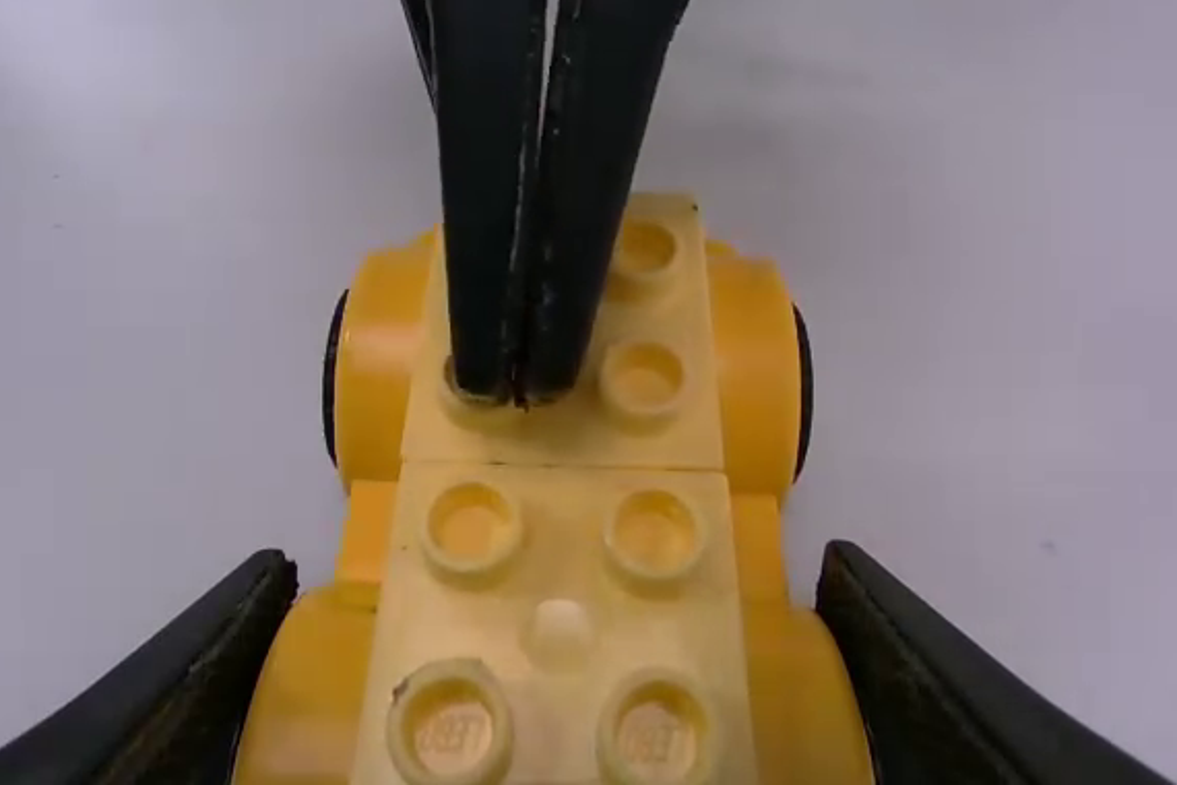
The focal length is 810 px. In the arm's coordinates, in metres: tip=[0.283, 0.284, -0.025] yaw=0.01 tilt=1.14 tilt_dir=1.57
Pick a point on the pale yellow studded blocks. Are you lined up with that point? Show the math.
Pale yellow studded blocks: pixel (564, 581)
Going straight down, the gripper lands at: (557, 595)
Offset right in the image ≈ 0.001 m
Offset up in the image ≈ -0.009 m
Image right, in the arm's axes = (cos(yaw), sin(yaw)) = (cos(0.01), sin(0.01)) = (1.000, 0.010)
Image up, in the arm's axes = (-sin(yaw), cos(yaw)) = (-0.010, 1.000)
Move = offset right · image right + offset up · image up = 0.001 · (1.000, 0.010) + (-0.009) · (-0.010, 1.000) = (0.001, -0.009) m
Target = tip + move = (0.283, 0.284) + (0.001, -0.009) = (0.284, 0.275) m
Distance to move = √(0.001² + (-0.009)²) = 0.009 m
Lined up (within 0.02 m)? 0.009 < 0.02, so yes
